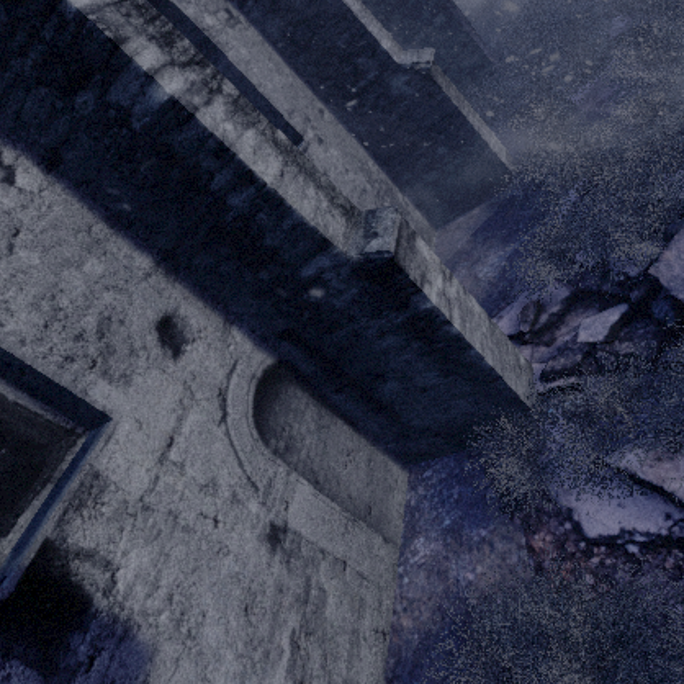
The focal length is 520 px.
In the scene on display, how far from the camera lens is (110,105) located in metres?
3.16

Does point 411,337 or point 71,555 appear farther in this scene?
point 411,337

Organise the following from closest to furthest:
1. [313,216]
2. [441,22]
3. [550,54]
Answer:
[313,216] → [550,54] → [441,22]

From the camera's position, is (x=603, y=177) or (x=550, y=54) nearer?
(x=603, y=177)

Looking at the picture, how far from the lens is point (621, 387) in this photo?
398 centimetres

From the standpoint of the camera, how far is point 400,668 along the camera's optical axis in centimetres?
425

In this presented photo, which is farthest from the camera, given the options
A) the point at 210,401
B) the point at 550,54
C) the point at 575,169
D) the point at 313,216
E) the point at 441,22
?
the point at 441,22

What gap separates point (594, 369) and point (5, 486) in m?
4.33

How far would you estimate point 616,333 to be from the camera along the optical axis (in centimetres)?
447

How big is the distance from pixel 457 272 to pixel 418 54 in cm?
301

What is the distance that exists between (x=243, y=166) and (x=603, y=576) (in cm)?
351

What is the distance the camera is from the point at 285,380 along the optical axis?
4.62 metres

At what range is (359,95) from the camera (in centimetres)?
702

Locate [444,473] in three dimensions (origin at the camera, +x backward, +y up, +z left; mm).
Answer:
(-5113, -1190, -937)

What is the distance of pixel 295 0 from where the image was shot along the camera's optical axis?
6.24 meters

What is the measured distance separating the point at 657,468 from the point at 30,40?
4732 millimetres

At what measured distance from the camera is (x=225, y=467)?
386cm

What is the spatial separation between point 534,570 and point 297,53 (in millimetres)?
6491

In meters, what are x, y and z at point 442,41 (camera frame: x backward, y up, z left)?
(-10.07, 6.10, -2.02)

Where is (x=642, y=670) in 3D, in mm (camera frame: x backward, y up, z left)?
(-2936, -1631, -1507)

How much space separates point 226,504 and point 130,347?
1.28 m

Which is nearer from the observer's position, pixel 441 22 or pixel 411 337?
pixel 411 337

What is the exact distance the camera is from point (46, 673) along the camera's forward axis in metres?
2.69
